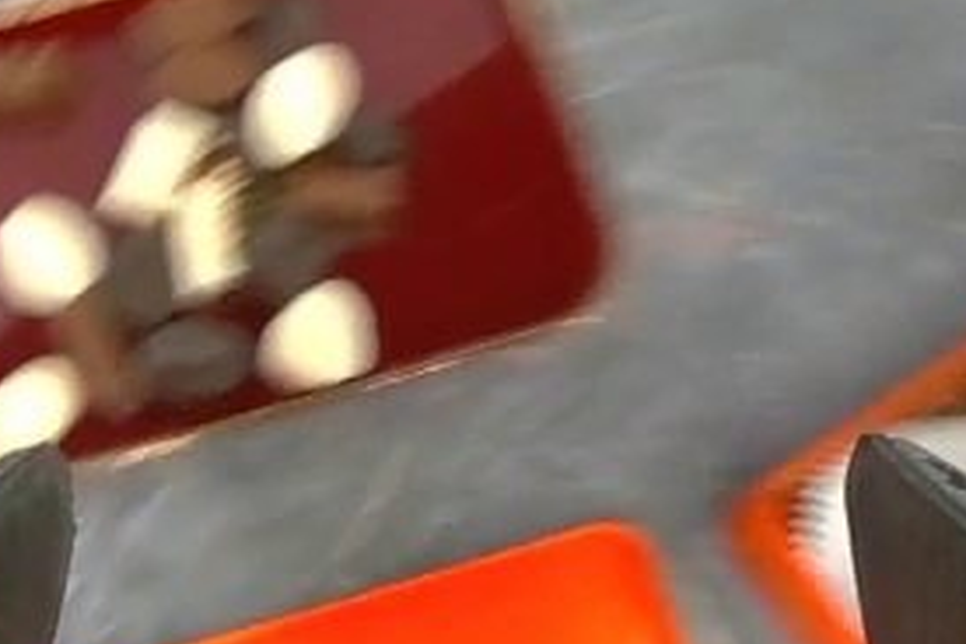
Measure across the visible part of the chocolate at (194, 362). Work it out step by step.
Physical span ≈ 3.5 cm
Edge pixels: (141, 362), (250, 362)
Apparent span = 250 - 141 = 109 px
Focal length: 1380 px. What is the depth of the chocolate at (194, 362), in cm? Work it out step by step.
Distance = focal length * physical span / apparent span = 1380 * 3.5 / 109 = 44.3 cm
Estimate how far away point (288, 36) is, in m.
0.48
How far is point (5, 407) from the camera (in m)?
0.45
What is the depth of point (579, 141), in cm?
49.6
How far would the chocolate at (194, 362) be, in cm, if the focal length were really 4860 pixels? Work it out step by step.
Distance = focal length * physical span / apparent span = 4860 * 3.5 / 109 = 156.1 cm
